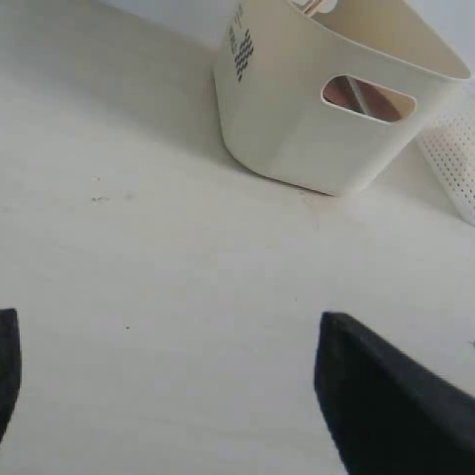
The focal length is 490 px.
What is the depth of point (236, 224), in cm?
39.7
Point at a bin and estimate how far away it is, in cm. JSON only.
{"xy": [289, 139], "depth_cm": 41.8}
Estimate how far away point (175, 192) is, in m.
0.399
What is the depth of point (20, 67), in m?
0.452
